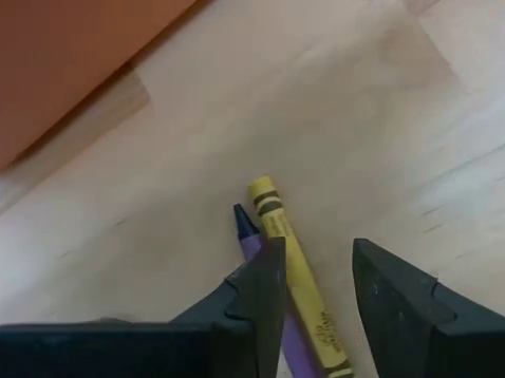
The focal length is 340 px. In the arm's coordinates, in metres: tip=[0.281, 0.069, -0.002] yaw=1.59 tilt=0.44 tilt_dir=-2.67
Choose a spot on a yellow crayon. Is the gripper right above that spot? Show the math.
Yellow crayon: at (300, 279)
Going straight down, the gripper lands at: (324, 249)
Gap right in the image ~ -0.007 m
Gap up in the image ~ -0.010 m
Image right, in the arm's axes = (cos(yaw), sin(yaw)) = (cos(1.59), sin(1.59)) = (-0.019, 1.000)
Image up, in the arm's axes = (-sin(yaw), cos(yaw)) = (-1.000, -0.019)
Move = gap right * image right + gap up * image up = -0.007 * (-0.019, 1.000) + (-0.010) * (-1.000, -0.019) = (0.010, -0.007) m
Goal = tip + move = (0.281, 0.069) + (0.010, -0.007) = (0.291, 0.062) m
Length of the move = sqrt(0.010**2 + (-0.007)**2) = 0.012 m
Lined up (within 0.02 m)? 0.012 < 0.02, so yes
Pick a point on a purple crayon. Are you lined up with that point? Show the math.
Purple crayon: at (247, 234)
Going straight down, the gripper lands at: (324, 249)
Gap right in the image ~ -0.026 m
Gap up in the image ~ 0.004 m
Image right, in the arm's axes = (cos(yaw), sin(yaw)) = (cos(1.59), sin(1.59)) = (-0.019, 1.000)
Image up, in the arm's axes = (-sin(yaw), cos(yaw)) = (-1.000, -0.019)
Move = gap right * image right + gap up * image up = -0.026 * (-0.019, 1.000) + 0.004 * (-1.000, -0.019) = (-0.004, -0.026) m
Goal = tip + move = (0.281, 0.069) + (-0.004, -0.026) = (0.277, 0.043) m
Length of the move = sqrt((-0.004)**2 + (-0.026)**2) = 0.026 m
Lined up (within 0.02 m)? 0.026 >= 0.02, so no
